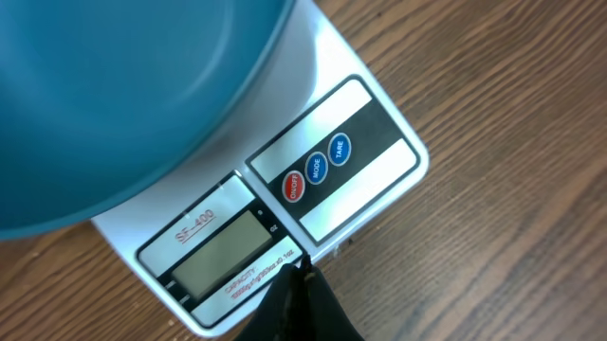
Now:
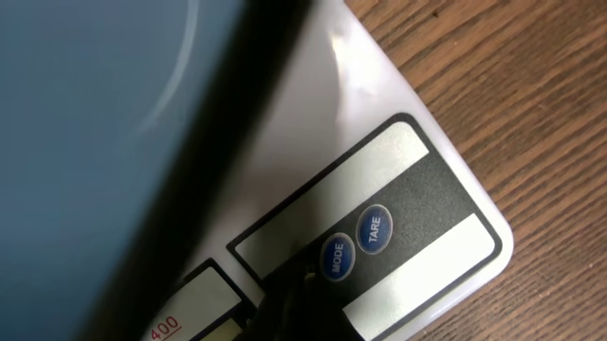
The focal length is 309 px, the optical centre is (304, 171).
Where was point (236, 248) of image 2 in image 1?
[251, 163]
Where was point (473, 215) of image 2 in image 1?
[401, 139]
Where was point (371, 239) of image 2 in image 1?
[337, 155]
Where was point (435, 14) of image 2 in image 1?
[379, 15]
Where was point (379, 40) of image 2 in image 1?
[343, 32]
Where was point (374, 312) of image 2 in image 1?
[340, 204]
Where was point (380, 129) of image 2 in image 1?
[341, 84]
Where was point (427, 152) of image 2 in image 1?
[370, 98]
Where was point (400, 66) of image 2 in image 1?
[357, 49]
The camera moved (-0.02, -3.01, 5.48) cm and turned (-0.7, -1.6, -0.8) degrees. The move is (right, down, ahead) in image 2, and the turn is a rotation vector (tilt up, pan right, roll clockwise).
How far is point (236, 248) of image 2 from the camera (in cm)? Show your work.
Match in image 1: (251, 163)
Lens distortion: small
Corrected for the turn = (251, 163) rotated by (0.7, 1.6, 0.8) degrees = (260, 159)
Disparity in y = 159 − 248 = -89 px
Pixels from centre = 159 − 171 = -12 px
Depth = (focal length × move down − pixels from centre × move ahead) / disparity = (309 × (-3.01) − (-12) × 5.48) / (-89) = (-930.09 − (-65.76)) / (-89) = -864.33 / (-89) = 9.7 cm
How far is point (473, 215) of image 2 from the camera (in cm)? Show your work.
Match in image 1: (401, 139)
Lens distortion: small
Corrected for the turn = (401, 139) rotated by (0.7, 1.6, 0.8) degrees = (411, 136)
Disparity in y = 136 − 215 = -79 px
Pixels from centre = 136 − 171 = -35 px
Depth = (focal length × move down − pixels from centre × move ahead) / disparity = (309 × (-3.01) − (-35) × 5.48) / (-79) = (-930.09 − (-191.8)) / (-79) = -738.29 / (-79) = 9.3 cm
